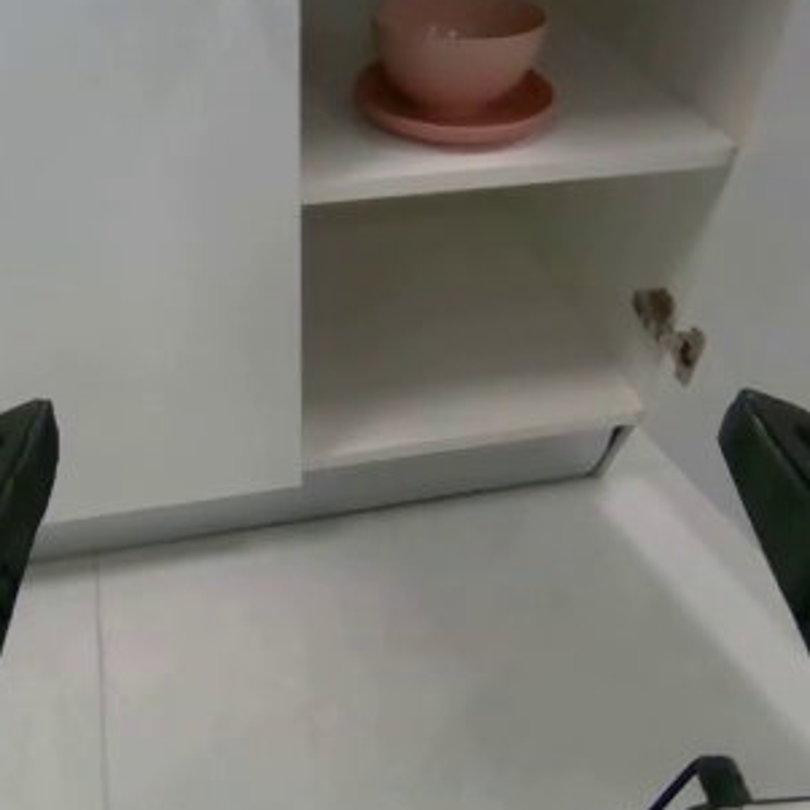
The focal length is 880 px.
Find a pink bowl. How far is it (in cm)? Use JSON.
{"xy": [448, 49], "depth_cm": 62.7}
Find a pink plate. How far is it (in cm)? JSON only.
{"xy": [518, 114], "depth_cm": 66.2}
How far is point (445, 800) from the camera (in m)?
0.691
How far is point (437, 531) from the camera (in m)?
0.869
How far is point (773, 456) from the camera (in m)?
0.114
